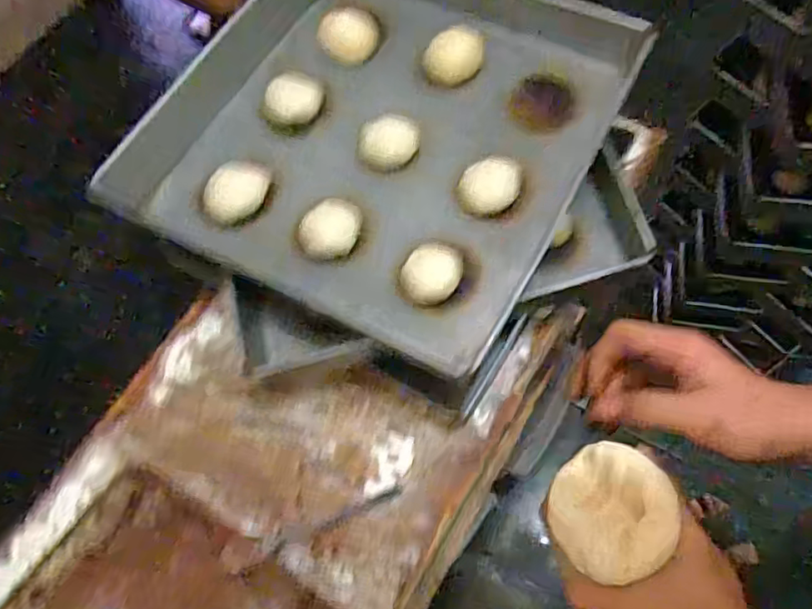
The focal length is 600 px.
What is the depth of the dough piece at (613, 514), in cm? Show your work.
Endpoints: (615, 442), (616, 587)
Actual size ~ 8.0 cm
Size in the image = sqrt((616 - 615)**2 + (587 - 442)**2) = 145 px
Distance from the camera = focal length * actual size / size in the image = 600 * 8.0 / 145 = 33.1 cm
